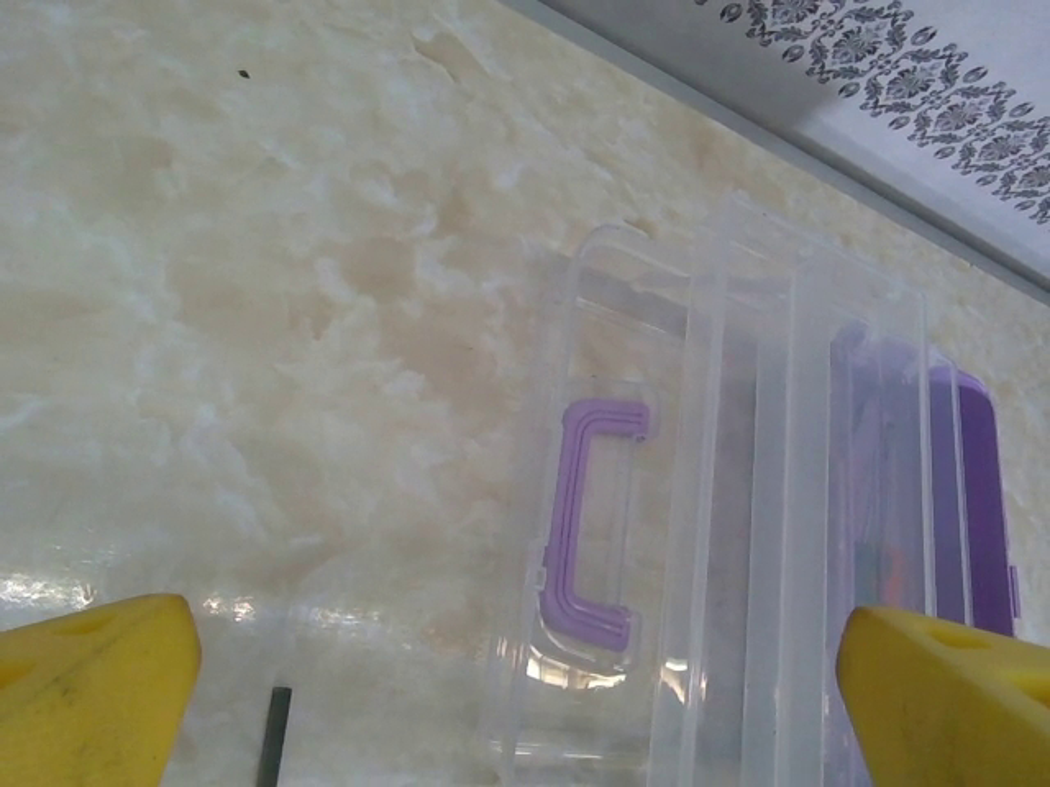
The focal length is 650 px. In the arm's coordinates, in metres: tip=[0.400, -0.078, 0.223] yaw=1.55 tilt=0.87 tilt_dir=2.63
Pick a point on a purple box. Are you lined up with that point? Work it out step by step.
Purple box: pixel (980, 476)
Spot straight below the gripper: (275, 601)
Offset right in the picture: about 0.411 m
Offset up in the picture: about 0.079 m
Picture right, in the arm's axes = (cos(yaw), sin(yaw)) = (cos(1.55), sin(1.55)) = (0.021, 1.000)
Picture up, in the arm's axes = (-sin(yaw), cos(yaw)) = (-1.000, 0.021)
Move = offset right * picture right + offset up * picture up = 0.411 * (0.021, 1.000) + 0.079 * (-1.000, 0.021) = (-0.070, 0.413) m
New position = tip + move = (0.400, -0.078) + (-0.070, 0.413) = (0.330, 0.335) m
Length of the move = sqrt((-0.070)^2 + 0.413^2) = 0.419 m
Lined up (within 0.02 m)? 0.419 >= 0.02, so no
